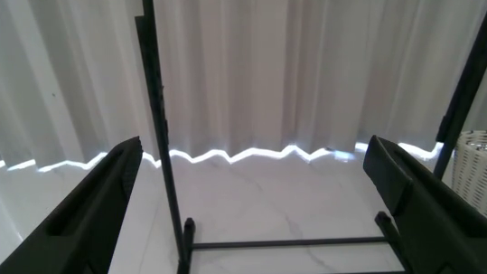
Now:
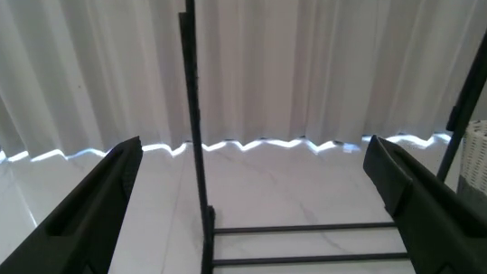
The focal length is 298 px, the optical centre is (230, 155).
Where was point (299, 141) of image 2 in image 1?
[290, 150]
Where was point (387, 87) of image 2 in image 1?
[380, 92]
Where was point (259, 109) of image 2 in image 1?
[246, 116]
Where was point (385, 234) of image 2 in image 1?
[374, 250]
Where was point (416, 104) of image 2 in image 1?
[411, 110]
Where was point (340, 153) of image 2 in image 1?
[332, 161]
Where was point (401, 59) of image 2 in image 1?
[394, 63]
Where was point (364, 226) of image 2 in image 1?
[353, 241]
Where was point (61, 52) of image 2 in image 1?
[36, 58]
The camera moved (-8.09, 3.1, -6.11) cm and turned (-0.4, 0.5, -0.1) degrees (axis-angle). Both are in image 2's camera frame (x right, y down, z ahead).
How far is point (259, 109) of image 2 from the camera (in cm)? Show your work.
In image 1: (246, 116)
Lens distortion: small
Without the rotation = (246, 116) rotated by (0.4, -0.5, 0.1) degrees = (243, 114)
Parallax in x = 243 − 259 = -16 px
Pixels from centre = 243 − 230 = 13 px
Depth = (focal length × move right − pixels from centre × move ahead) ÷ parallax = (298 × (-8.09) − 13 × (-6.11)) ÷ (-16) = (-2410.82 − (-79.43)) ÷ (-16) = -2331.39 ÷ (-16) = 145.7 cm
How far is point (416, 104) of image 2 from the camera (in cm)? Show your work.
In image 1: (411, 110)
Lens distortion: small
Without the rotation = (411, 110) rotated by (0.4, -0.5, 0.1) degrees = (408, 108)
Parallax in x = 408 − 416 = -8 px, too small to triangulate
Estimated depth ≈ 150.2 cm
